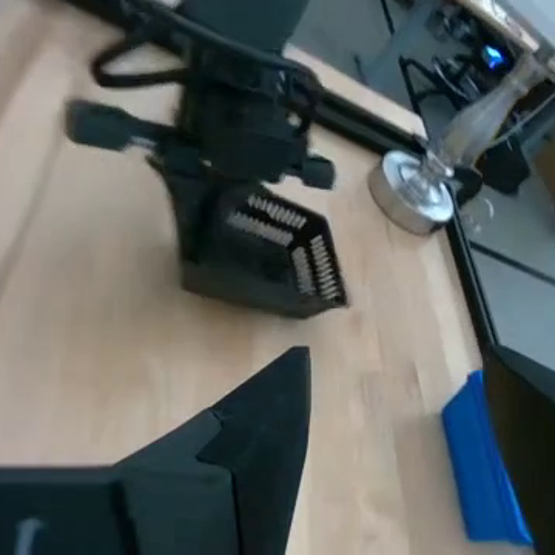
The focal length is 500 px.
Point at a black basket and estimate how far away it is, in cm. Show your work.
Location: (273, 233)
Edges: (258, 307), (285, 199)
Size in pixels = √((285 - 258)² + (307 - 199)²) = 111 px
True size ≈ 10.5 cm
Depth = focal length × true size / size in pixels = 500 × 10.5 / 111 = 47.3 cm
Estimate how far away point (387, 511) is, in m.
0.410
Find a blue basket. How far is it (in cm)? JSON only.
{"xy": [489, 503], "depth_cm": 41.9}
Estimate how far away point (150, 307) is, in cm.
39.4
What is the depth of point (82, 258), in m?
0.385
